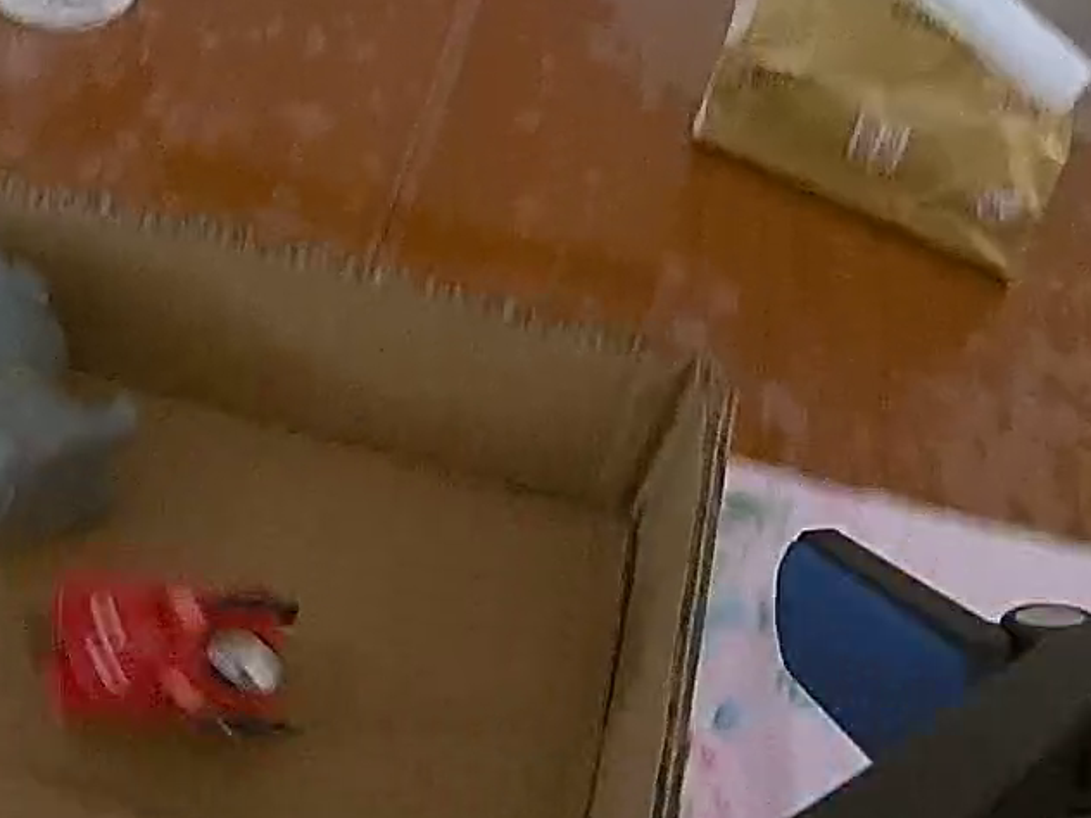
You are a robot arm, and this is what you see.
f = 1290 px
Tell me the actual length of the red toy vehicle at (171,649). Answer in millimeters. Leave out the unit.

47

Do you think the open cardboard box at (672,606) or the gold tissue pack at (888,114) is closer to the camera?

open cardboard box

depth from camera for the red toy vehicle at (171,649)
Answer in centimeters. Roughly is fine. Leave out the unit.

24

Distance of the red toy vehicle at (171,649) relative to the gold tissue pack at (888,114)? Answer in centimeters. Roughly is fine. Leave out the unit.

30

